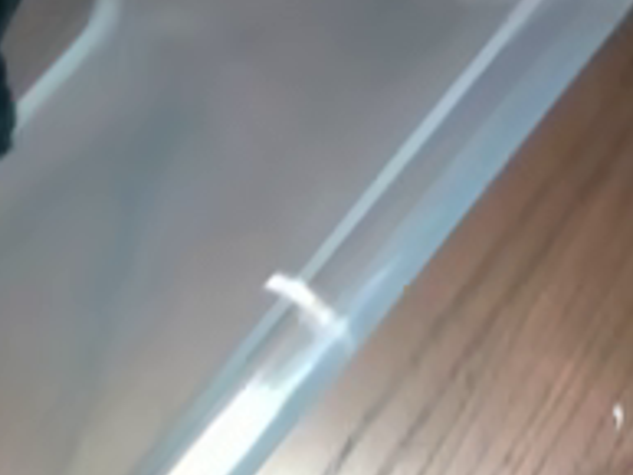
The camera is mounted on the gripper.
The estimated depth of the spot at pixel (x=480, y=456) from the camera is 25.1 cm.
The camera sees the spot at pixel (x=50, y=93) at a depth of 20.4 cm.
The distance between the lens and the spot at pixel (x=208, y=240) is 21.8 cm.
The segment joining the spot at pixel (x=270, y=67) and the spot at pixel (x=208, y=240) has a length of 3.9 cm.
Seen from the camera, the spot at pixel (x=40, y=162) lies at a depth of 20.4 cm.
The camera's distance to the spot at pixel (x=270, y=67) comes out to 22.4 cm.
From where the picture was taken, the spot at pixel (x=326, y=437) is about 23.2 cm away.
